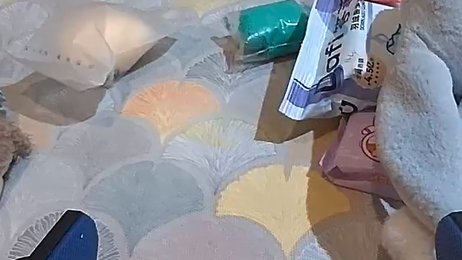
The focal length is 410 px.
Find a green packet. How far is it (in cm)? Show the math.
Location: (271, 29)
Endpoints: (264, 4), (275, 60)
Span in the image = sqrt((275 - 264)^2 + (60 - 4)^2) = 57 px
Actual span ≈ 3.6 cm
Depth = focal length * actual span / span in the image = 410 * 3.6 / 57 = 25.9 cm
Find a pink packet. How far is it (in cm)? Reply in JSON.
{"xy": [354, 151], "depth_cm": 17.4}
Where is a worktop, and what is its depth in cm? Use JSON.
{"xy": [162, 198], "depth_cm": 17.6}
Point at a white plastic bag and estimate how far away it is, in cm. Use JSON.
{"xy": [90, 45], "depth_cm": 21.2}
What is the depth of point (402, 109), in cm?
13.9
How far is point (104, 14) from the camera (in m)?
0.229
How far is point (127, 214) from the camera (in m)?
0.169
